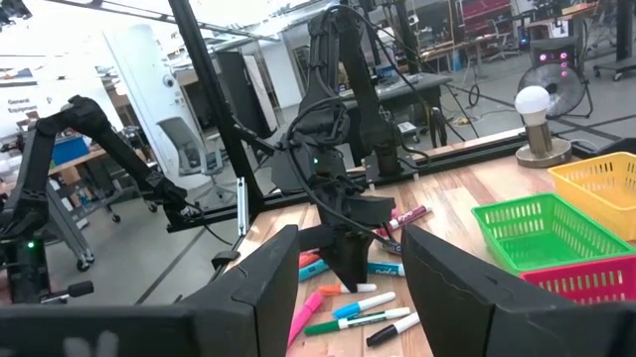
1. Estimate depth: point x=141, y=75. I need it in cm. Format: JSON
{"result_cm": 356.9}
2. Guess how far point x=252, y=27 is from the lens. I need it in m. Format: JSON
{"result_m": 4.081}
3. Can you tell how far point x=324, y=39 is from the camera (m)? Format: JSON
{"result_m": 0.524}
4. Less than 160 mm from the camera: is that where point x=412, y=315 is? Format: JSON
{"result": false}
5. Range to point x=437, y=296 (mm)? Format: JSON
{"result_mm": 79}
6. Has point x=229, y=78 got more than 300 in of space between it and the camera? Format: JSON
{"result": false}
